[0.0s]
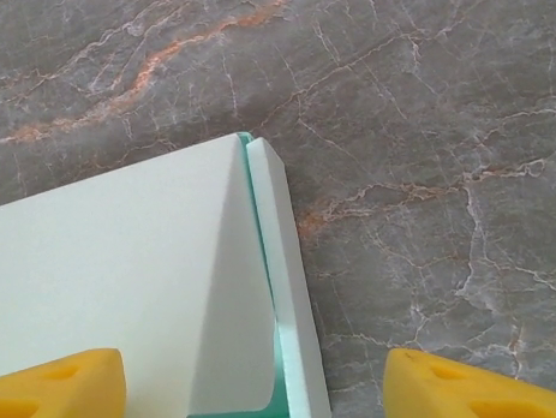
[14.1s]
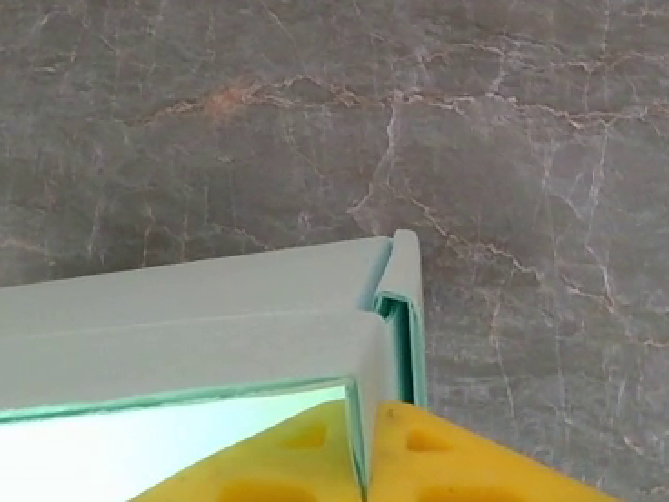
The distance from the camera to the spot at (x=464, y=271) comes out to 235 mm.
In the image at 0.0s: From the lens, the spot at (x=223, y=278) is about 131 mm away.
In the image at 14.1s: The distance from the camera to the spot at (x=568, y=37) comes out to 227 mm.
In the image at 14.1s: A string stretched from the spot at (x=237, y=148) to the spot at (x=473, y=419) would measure 122 mm.
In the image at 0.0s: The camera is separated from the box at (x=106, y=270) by 142 mm.
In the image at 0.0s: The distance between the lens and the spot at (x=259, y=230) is 162 mm.
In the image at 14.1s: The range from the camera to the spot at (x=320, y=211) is 245 mm.
